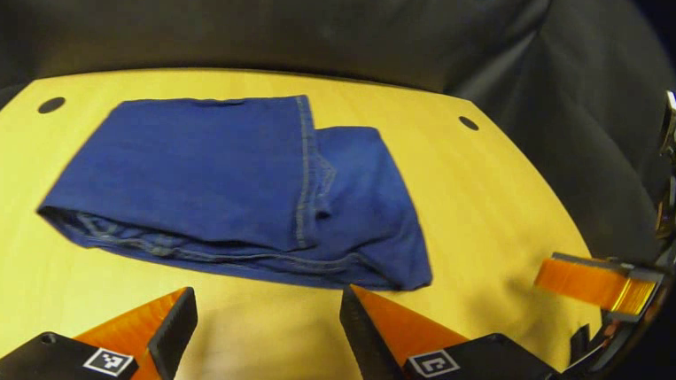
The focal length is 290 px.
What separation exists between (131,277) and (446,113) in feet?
1.982

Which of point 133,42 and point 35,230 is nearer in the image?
point 35,230

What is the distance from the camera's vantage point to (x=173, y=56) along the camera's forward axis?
0.373 m

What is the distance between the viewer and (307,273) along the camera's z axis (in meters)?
0.202

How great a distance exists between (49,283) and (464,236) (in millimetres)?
418

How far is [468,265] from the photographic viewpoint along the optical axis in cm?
28.3

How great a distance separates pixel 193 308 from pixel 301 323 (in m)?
0.090

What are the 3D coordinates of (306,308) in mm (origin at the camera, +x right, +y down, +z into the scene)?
(-19, 102, 197)

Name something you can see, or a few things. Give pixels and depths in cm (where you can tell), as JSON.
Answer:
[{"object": "dark blue denim jeans", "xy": [245, 188]}, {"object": "tabletop", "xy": [50, 105], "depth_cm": 24.1}]

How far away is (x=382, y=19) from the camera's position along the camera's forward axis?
430mm

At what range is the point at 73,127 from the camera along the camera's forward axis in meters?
0.232

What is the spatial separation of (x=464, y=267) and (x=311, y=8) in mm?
479

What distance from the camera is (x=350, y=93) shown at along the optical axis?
47.7 cm

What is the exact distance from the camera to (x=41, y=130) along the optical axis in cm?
20.8

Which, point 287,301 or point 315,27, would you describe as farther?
point 315,27

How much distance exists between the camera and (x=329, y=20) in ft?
1.346

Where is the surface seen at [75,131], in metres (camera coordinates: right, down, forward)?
(-0.318, -0.083, 0.231)
